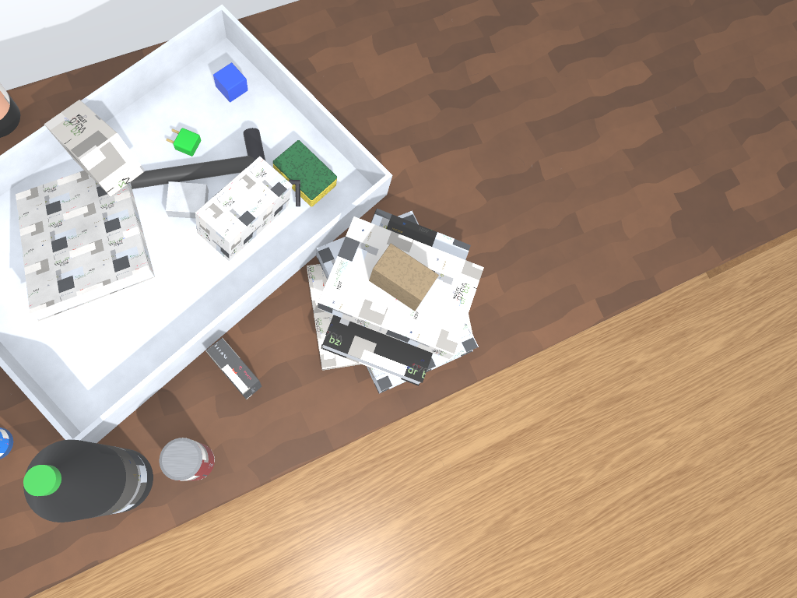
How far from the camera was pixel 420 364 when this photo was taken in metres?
0.979

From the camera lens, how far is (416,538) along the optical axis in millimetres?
1693

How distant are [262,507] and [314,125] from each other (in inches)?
38.57

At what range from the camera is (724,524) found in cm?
181.0

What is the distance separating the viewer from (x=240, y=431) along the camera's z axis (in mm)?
1000

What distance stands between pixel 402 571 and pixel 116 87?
1.261m

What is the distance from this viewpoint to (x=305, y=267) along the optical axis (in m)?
1.079

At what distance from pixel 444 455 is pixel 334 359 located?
81.7 cm

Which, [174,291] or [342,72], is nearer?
[174,291]

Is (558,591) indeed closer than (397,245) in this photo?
No

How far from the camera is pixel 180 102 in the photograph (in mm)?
1120

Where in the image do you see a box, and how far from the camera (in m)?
[95,147], 0.930 m

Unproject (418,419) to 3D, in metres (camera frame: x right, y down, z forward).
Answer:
(0.052, 0.316, 1.771)

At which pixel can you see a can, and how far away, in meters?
(186, 459), 0.854 meters

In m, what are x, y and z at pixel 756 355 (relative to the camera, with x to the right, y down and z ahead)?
(1.036, 0.163, 1.951)

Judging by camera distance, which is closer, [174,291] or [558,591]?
[174,291]

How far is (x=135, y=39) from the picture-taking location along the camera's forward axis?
1.475 m

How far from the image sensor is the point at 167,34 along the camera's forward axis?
150.6 centimetres

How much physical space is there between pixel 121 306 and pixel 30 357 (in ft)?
0.470
